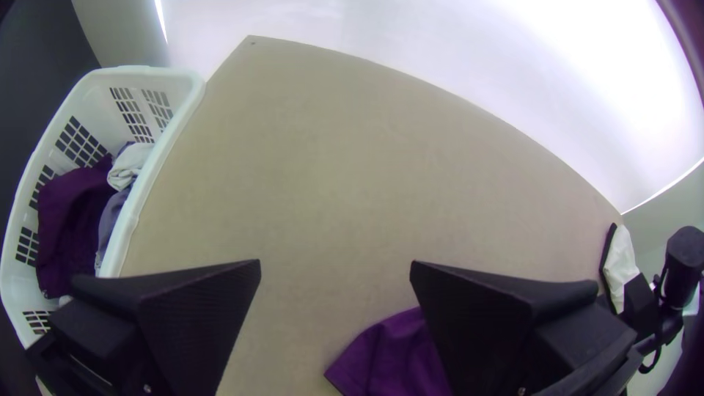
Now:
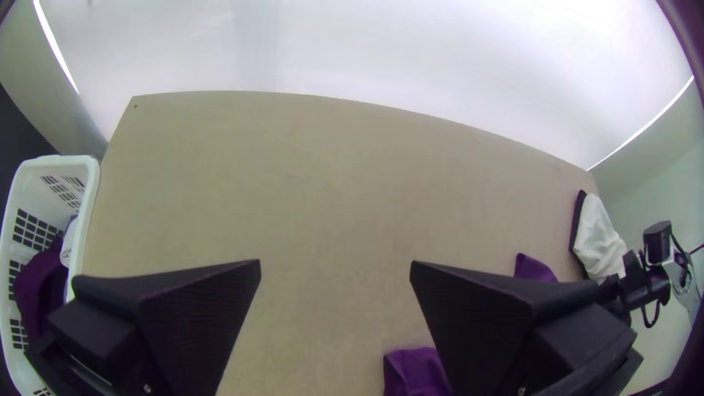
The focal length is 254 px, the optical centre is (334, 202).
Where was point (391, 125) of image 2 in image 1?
[484, 123]
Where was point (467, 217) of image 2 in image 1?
[534, 212]
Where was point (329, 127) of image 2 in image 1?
[440, 110]
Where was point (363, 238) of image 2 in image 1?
[465, 203]
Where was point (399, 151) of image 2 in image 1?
[490, 145]
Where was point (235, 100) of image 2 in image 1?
[360, 65]
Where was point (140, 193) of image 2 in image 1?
[258, 114]
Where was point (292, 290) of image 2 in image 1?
[408, 232]
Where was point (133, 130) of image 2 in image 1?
[251, 61]
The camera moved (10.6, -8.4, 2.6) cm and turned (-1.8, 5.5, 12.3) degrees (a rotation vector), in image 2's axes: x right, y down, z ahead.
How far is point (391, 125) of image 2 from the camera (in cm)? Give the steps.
Same point in image 1: (484, 123)
Lens distortion: too large to triangulate
Depth ~ 36.5 cm
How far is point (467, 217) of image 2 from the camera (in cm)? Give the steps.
Same point in image 1: (534, 212)
Lens distortion: too large to triangulate
Depth ~ 33.0 cm
